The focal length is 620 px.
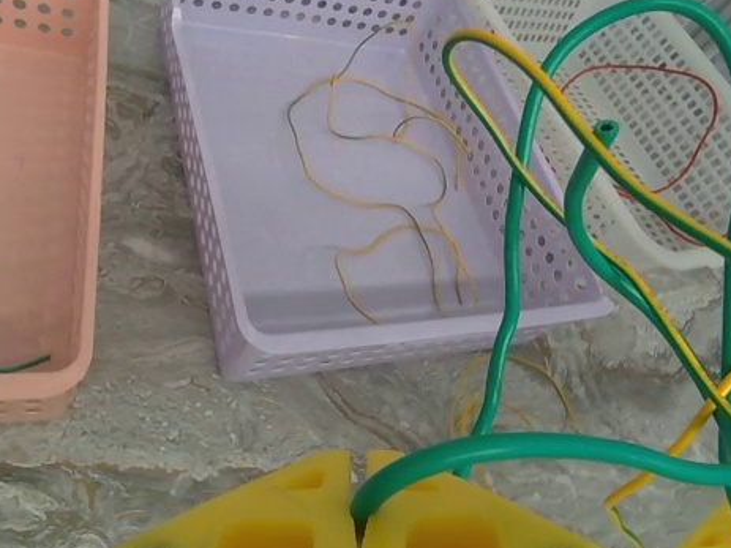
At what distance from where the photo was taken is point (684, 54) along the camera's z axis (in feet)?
2.035

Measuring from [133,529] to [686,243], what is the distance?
553mm

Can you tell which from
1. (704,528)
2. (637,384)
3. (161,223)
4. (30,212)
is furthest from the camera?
(637,384)

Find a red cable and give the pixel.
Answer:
[643, 67]

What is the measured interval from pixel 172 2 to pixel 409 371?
286 mm

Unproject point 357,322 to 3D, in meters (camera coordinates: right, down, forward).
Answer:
(-0.006, 0.033, 0.420)

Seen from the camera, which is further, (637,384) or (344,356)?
(637,384)

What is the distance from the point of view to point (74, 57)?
432mm

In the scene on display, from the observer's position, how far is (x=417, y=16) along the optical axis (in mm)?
564

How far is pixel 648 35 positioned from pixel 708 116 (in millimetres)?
109

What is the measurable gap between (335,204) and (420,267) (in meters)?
0.079

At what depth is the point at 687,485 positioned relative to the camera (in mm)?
467

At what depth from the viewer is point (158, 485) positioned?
1.058 ft

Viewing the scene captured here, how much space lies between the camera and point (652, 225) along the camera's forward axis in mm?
610

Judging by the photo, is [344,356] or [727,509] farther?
[344,356]

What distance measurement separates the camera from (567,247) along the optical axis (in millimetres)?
435

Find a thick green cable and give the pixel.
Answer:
(553, 446)

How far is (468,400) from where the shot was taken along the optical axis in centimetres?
42.7

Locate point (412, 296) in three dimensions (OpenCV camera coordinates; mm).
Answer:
(34, 16, 450)
